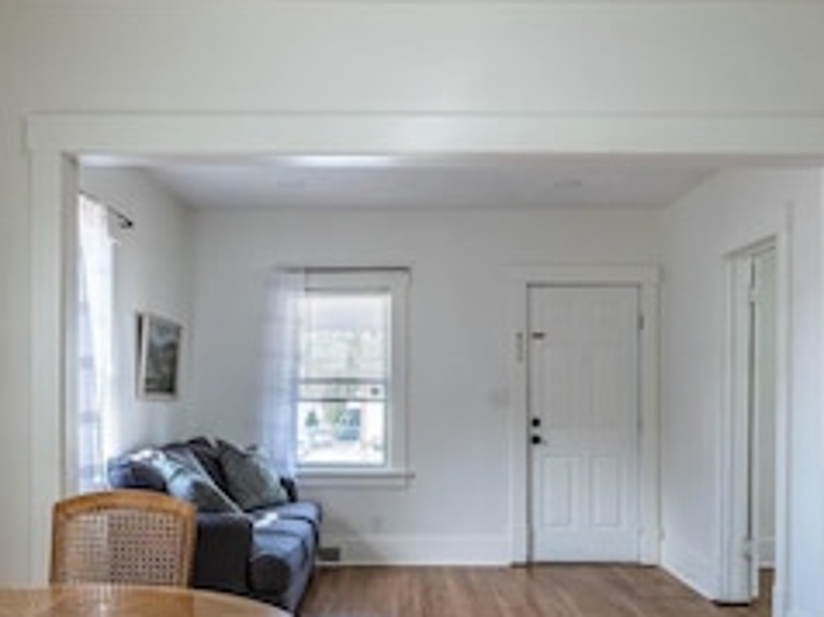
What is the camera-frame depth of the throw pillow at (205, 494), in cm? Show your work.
Opposite edges: (177, 471), (239, 513)
Actual span parallel to the image plane: about 37.3 cm
Span in pixels = sqrt((239 - 177)^2 + (513 - 471)^2) = 75 px
Focal length: about 870 px
Distance from the camera = focal length * actual span / span in pixels = 870 * 37.3 / 75 = 432.7 cm
